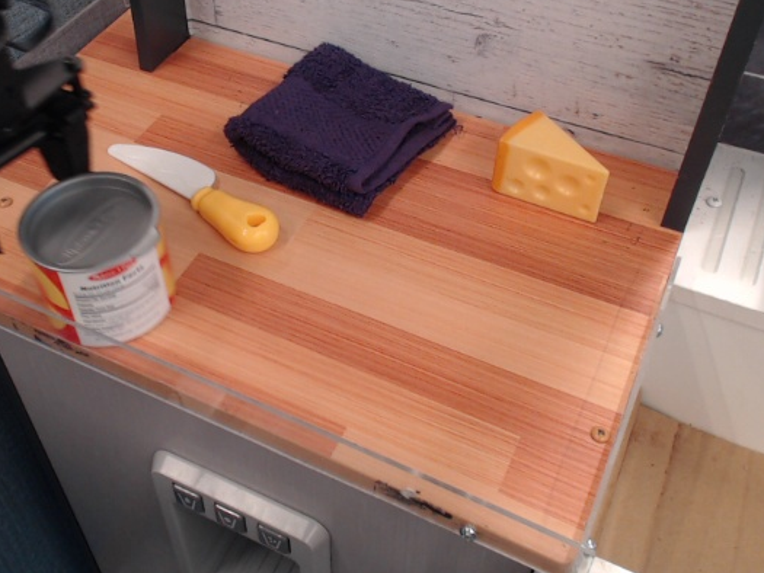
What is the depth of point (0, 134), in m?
0.394
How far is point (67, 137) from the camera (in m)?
0.426
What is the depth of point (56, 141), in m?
0.444
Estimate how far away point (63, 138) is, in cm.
43.0
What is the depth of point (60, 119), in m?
0.424
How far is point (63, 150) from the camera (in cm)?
43.9
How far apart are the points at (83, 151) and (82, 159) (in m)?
0.004
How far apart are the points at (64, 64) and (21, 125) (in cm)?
3.6
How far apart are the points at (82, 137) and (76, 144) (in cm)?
0.5
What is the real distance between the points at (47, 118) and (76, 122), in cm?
1.4
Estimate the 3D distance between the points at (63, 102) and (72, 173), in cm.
4.2
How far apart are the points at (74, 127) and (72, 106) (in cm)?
1.0
